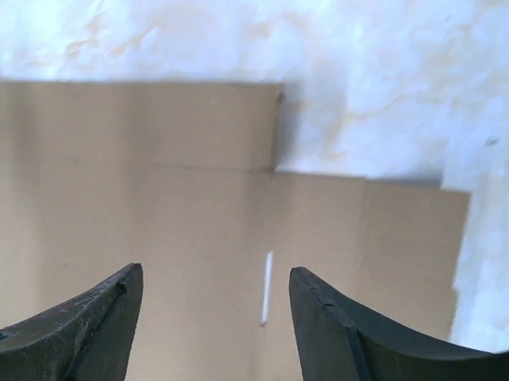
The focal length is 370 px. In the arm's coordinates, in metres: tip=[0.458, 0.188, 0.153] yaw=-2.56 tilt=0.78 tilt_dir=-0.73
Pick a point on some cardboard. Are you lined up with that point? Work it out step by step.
Cardboard: pixel (102, 177)
Going straight down, the gripper lands at: (257, 233)
Gap right in the image ≈ -0.128 m
Gap up in the image ≈ 0.041 m
Image right, in the arm's axes = (cos(yaw), sin(yaw)) = (cos(-2.56), sin(-2.56)) = (-0.836, -0.549)
Image up, in the arm's axes = (-sin(yaw), cos(yaw)) = (0.549, -0.836)
Move = gap right × image right + gap up × image up = -0.128 × (-0.836, -0.549) + 0.041 × (0.549, -0.836) = (0.130, 0.036) m
Target = tip + move = (0.458, 0.188) + (0.130, 0.036) = (0.588, 0.224) m
Length of the move = √(0.130² + 0.036²) = 0.135 m
Lined up (within 0.02 m)? 0.135 ≥ 0.02, so no
